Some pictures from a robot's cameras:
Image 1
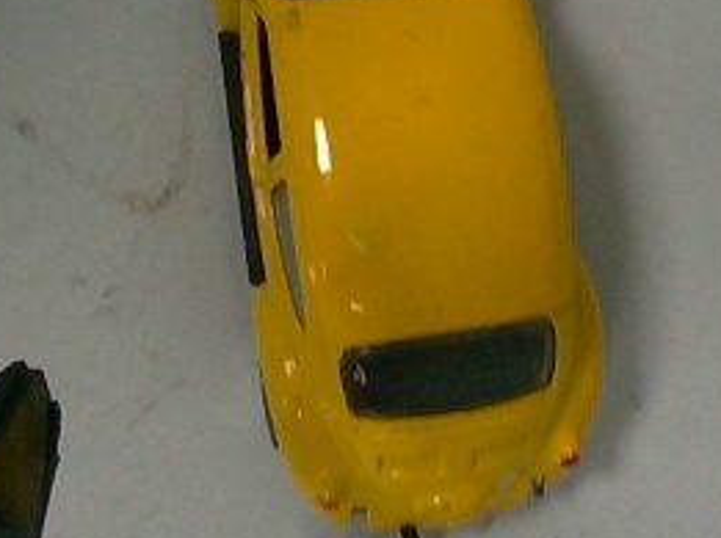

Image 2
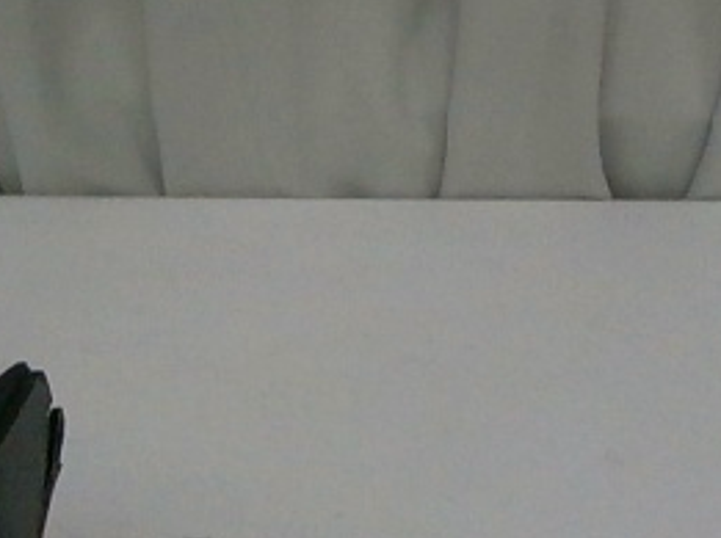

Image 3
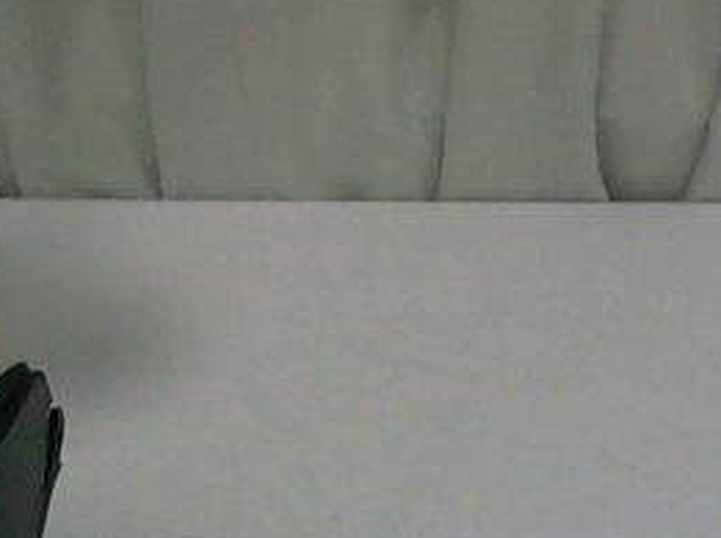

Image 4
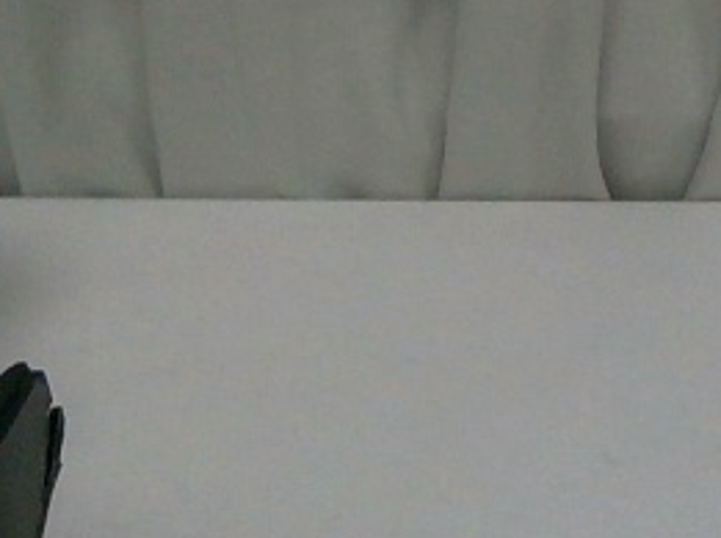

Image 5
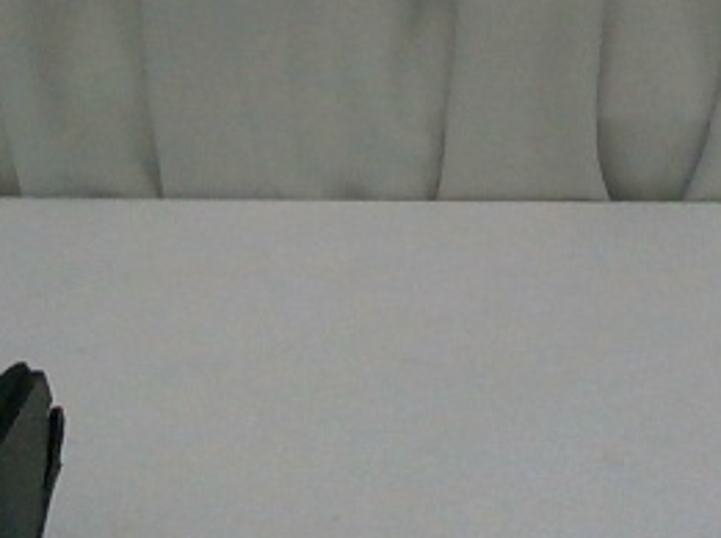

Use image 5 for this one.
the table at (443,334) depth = 512 mm
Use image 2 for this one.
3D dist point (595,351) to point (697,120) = 139 mm
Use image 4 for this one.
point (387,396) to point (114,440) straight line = 115 mm
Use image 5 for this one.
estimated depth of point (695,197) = 587 mm
